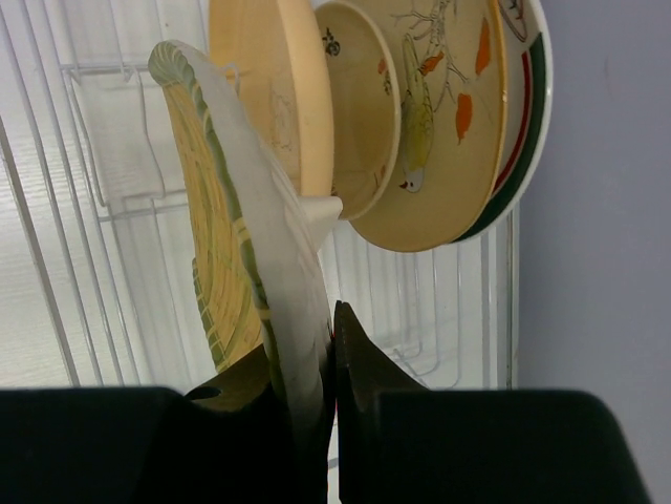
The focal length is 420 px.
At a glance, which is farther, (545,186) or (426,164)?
(545,186)

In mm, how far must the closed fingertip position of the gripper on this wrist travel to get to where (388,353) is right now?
330

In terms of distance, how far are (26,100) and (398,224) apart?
29.0cm

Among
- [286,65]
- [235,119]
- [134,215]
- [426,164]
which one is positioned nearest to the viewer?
[235,119]

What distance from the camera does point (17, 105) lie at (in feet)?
0.99

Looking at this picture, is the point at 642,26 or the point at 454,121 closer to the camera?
the point at 454,121

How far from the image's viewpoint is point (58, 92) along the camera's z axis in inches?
12.14

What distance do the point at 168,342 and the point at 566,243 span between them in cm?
42.5

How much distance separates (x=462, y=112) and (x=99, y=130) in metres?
0.27

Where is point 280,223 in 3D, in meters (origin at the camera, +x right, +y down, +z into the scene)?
(-0.012, -0.007, 0.088)

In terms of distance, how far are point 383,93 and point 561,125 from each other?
0.26 meters

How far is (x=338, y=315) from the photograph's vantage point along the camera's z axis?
12.5 centimetres

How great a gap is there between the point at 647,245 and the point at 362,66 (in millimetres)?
305

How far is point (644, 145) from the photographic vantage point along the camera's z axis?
0.36 metres

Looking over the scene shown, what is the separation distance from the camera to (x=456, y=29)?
23.8 cm

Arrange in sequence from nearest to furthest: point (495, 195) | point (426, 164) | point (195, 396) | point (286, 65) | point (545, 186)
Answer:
point (195, 396) → point (286, 65) → point (495, 195) → point (426, 164) → point (545, 186)

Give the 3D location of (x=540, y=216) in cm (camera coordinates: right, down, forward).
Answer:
(23.6, -4.5, 48.0)

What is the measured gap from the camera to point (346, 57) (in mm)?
291

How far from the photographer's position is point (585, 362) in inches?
18.17

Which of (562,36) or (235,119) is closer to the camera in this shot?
(235,119)

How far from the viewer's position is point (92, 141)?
12.70 inches

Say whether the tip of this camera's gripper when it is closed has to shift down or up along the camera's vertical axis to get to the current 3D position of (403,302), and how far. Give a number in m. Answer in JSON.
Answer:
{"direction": "down", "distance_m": 0.033}

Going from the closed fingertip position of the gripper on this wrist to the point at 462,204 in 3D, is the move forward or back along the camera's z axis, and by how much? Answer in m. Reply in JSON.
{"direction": "forward", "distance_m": 0.100}

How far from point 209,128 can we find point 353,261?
1.100 feet

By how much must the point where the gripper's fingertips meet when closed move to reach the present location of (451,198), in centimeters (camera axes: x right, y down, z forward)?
(7.7, -5.4, 11.1)

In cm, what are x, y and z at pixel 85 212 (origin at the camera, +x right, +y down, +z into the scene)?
(-20.3, -3.4, 33.1)

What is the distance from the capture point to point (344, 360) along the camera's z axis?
3.53 inches
